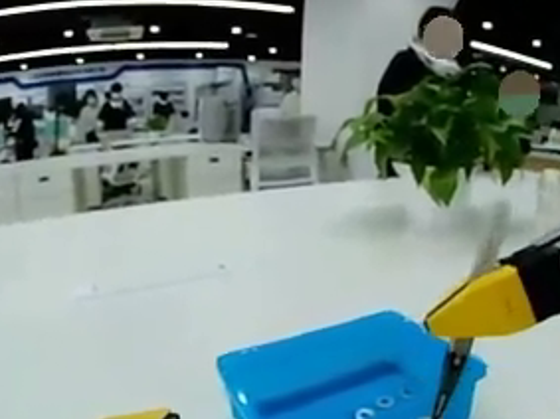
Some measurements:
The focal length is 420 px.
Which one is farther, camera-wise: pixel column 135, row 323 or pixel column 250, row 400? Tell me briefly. Pixel column 135, row 323 is further away.
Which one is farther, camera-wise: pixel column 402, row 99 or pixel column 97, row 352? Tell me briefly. Pixel column 402, row 99 is further away.
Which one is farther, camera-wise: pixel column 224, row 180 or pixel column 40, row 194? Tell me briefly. Pixel column 224, row 180 is further away.
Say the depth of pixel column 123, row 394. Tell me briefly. The camera is 331 mm from pixel column 123, row 394.
